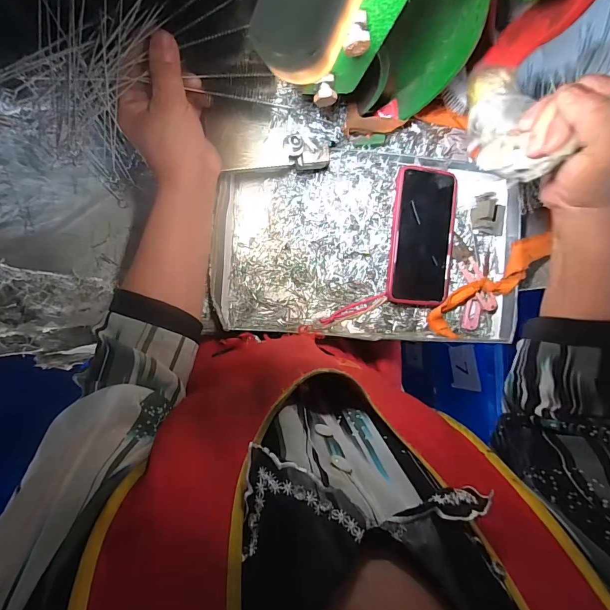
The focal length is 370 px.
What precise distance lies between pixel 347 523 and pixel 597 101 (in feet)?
0.927

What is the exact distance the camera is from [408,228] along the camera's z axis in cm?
43.9

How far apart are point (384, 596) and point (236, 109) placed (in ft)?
1.229

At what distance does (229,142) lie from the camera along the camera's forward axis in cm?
34.6

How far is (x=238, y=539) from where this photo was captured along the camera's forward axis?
0.171 metres

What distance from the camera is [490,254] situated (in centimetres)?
48.8

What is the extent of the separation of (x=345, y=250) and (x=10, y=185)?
1.227 ft

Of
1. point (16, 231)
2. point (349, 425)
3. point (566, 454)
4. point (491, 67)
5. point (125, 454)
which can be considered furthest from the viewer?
point (16, 231)

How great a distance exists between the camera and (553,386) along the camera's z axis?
0.326m

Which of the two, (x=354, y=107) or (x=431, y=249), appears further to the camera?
(x=431, y=249)

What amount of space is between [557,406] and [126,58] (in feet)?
1.499

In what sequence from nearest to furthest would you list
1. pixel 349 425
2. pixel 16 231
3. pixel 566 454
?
pixel 349 425 → pixel 566 454 → pixel 16 231

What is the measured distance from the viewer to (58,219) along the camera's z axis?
385 mm

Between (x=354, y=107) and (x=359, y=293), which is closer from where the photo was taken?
(x=354, y=107)

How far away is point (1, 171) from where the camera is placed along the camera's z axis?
1.217ft

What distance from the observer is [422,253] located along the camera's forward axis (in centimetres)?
44.8

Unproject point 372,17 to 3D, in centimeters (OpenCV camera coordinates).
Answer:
(3.6, -15.5, 19.4)

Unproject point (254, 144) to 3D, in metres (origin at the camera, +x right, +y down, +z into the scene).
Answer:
(-0.050, -0.158, 0.352)

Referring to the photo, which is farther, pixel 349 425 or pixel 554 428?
pixel 554 428

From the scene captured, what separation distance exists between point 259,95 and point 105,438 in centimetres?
31.9

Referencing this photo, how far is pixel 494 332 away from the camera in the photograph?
0.481 metres

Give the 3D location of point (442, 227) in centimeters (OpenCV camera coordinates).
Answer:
(16.3, -9.5, 44.7)

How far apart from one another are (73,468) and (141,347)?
0.098 m
